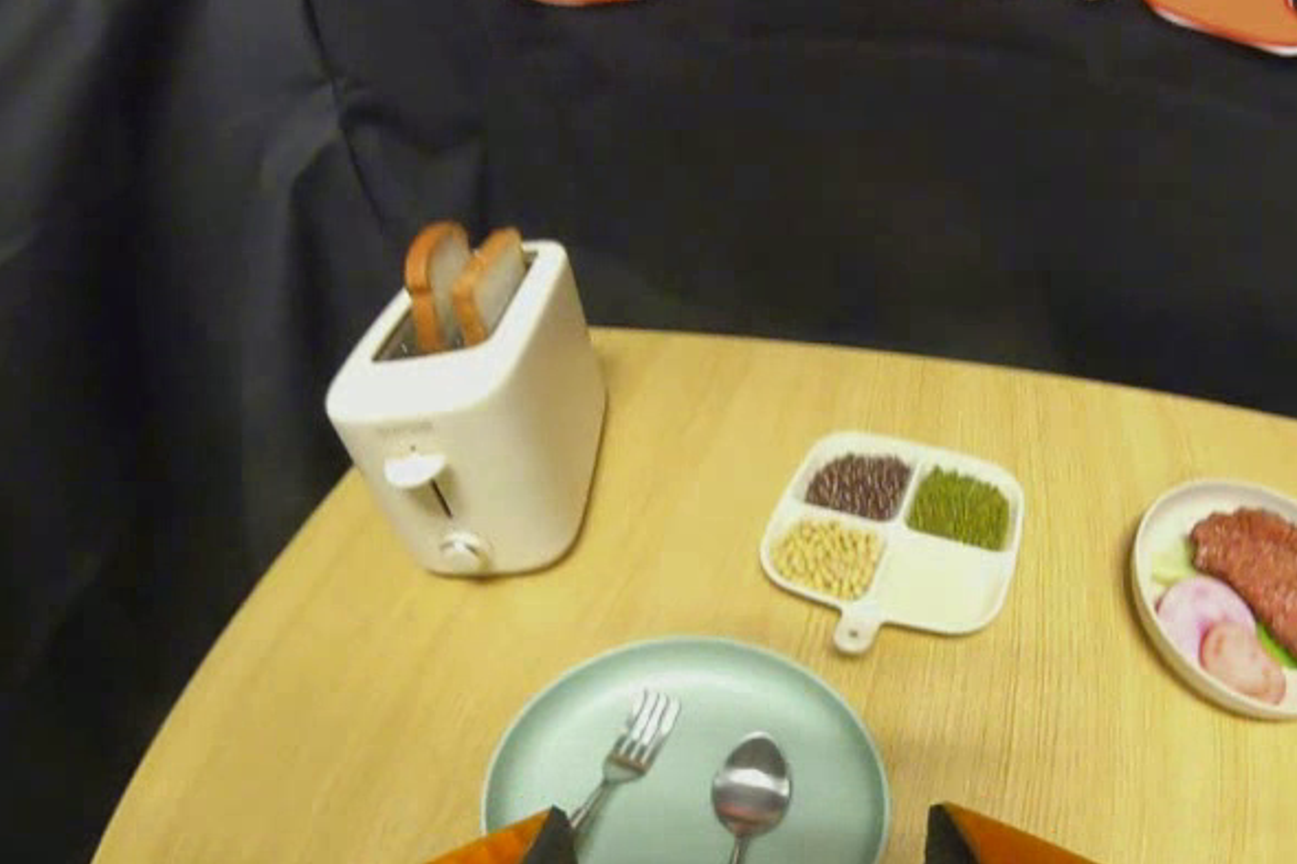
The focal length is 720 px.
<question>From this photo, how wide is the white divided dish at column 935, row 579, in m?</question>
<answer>about 0.164 m</answer>
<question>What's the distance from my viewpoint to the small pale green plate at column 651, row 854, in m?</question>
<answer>about 0.325 m</answer>
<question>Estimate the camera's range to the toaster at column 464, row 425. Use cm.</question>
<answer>about 35.3 cm</answer>
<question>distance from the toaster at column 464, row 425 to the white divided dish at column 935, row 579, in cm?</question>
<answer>about 29.2 cm</answer>
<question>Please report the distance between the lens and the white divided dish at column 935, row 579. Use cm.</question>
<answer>about 43.5 cm</answer>
